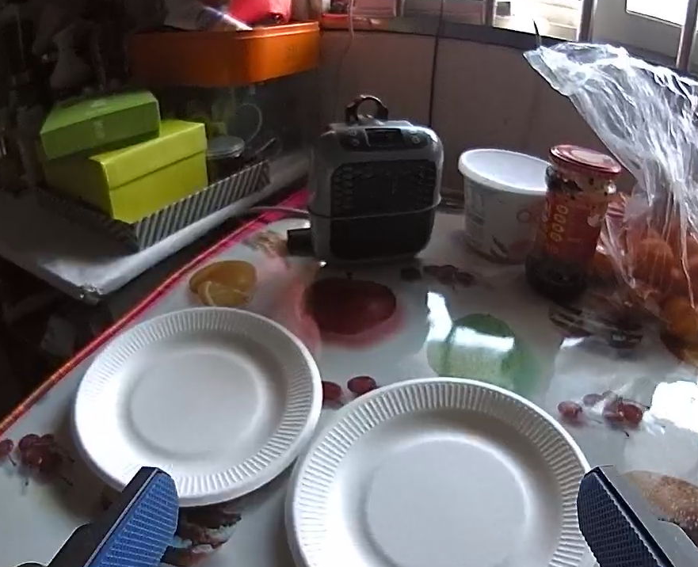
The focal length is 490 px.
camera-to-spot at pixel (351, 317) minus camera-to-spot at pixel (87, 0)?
Approximately -33.9 cm.

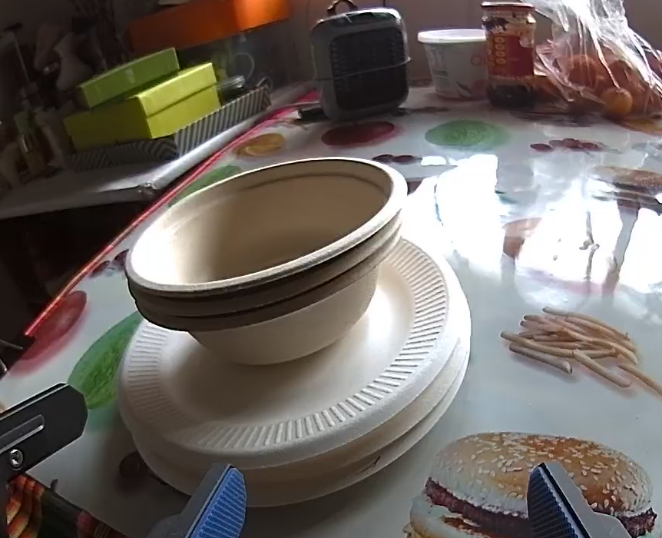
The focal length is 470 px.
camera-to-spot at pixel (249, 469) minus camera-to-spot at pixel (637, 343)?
Approximately -4.0 cm.

